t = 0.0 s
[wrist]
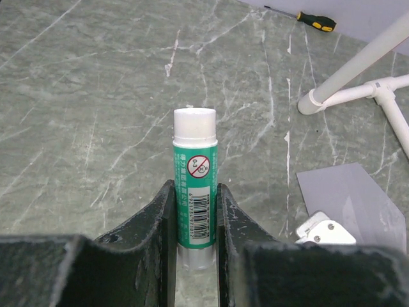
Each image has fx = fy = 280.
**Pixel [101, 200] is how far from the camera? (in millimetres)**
approximately 380 mm

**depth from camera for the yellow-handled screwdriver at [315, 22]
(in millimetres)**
approximately 577 mm

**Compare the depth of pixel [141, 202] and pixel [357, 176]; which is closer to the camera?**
pixel [141, 202]

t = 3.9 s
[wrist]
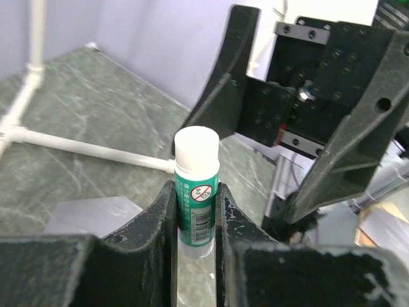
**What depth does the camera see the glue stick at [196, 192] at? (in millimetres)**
approximately 118 mm

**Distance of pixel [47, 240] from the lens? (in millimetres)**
approximately 34 mm

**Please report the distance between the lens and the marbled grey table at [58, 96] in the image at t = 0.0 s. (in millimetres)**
approximately 413 mm

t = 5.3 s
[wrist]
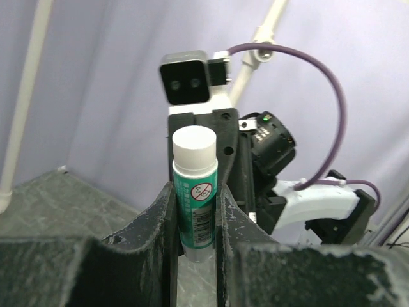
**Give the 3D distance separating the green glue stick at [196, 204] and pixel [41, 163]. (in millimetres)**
approximately 914 mm

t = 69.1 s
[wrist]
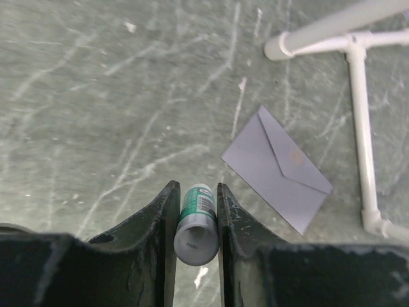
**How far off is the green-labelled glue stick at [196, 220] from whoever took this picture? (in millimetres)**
approximately 117 mm

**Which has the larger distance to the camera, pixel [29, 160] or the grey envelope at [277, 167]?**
the grey envelope at [277, 167]

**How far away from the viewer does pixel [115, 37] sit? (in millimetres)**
approximately 347 mm

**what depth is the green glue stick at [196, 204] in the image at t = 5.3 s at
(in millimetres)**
approximately 110 mm

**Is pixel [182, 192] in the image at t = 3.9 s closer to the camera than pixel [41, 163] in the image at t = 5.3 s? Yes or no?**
yes

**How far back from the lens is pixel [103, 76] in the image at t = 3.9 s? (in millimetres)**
approximately 804 mm

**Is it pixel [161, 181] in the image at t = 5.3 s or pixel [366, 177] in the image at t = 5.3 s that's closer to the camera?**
pixel [366, 177] in the image at t = 5.3 s

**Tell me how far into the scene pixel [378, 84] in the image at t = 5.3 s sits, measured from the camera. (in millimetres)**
approximately 735 mm

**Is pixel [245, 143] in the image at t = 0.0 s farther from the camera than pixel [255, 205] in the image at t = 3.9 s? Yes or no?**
no

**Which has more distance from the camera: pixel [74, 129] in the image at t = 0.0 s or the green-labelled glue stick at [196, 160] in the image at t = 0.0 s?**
pixel [74, 129] in the image at t = 0.0 s

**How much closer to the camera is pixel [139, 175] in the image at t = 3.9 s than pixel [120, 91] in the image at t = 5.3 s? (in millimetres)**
246 mm

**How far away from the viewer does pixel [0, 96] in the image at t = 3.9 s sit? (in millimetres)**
approximately 617 mm

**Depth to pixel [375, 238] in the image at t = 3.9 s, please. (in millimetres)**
approximately 813 mm

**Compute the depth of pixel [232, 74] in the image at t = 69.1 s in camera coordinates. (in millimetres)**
approximately 418 mm

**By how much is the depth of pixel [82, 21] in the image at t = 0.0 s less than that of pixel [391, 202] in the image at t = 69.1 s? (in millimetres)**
139 mm

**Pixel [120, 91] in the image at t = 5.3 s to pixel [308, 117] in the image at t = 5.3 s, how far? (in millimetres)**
approximately 584 mm

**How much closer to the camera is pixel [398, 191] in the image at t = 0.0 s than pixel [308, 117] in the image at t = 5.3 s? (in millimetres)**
295 mm

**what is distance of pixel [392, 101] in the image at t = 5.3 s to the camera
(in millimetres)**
approximately 740 mm

